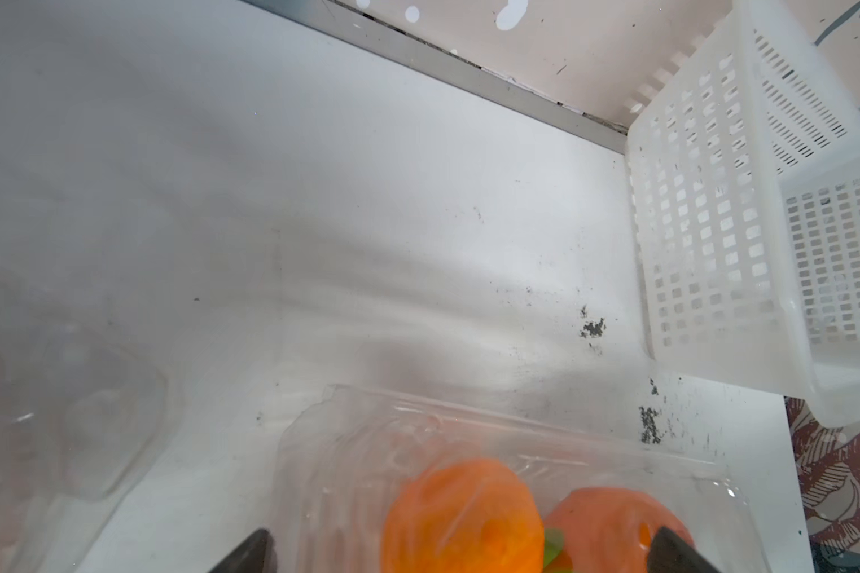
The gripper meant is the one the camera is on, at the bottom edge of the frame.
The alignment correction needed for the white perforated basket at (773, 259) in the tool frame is 0.170 metres to the right and 0.027 metres up.
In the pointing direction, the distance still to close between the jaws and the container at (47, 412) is 0.032 metres.
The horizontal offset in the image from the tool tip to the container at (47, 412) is 0.128 metres to the left.
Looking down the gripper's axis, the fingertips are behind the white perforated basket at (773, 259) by 0.138 metres.
